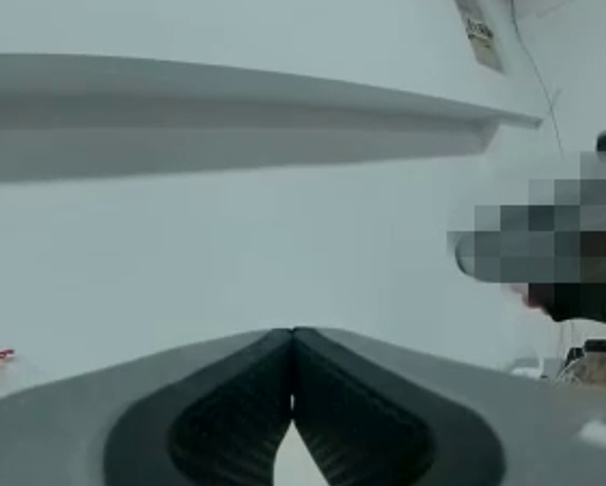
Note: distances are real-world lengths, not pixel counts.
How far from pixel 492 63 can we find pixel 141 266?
5.137 ft

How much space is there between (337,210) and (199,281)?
39.3 centimetres

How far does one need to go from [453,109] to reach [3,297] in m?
1.336

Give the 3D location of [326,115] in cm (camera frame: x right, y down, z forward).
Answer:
(6.7, -34.7, 83.9)

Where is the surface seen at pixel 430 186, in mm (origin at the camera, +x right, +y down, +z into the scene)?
(443, -185, 1075)

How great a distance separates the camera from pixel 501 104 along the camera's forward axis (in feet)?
3.866

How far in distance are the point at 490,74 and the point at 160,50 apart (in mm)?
1329

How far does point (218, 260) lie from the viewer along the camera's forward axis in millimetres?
659

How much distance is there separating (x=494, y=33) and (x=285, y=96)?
1.375 metres

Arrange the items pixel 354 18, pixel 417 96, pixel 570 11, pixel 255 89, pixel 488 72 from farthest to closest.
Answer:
1. pixel 570 11
2. pixel 488 72
3. pixel 417 96
4. pixel 354 18
5. pixel 255 89

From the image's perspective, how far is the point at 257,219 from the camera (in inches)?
28.06

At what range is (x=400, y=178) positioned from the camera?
989 millimetres

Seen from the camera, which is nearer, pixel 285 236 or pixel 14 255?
pixel 14 255

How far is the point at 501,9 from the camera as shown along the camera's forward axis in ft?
4.780

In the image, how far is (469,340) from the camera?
1.152 meters

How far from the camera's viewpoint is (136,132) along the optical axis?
0.570m

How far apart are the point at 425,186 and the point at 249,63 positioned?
0.757 m

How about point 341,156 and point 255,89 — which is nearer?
point 255,89

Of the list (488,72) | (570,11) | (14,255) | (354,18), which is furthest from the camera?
(570,11)

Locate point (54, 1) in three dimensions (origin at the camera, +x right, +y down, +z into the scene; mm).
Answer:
(-397, -363, 342)

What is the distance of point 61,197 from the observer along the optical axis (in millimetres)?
495

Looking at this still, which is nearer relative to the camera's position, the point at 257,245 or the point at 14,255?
the point at 14,255

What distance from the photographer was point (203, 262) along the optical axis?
2.104ft
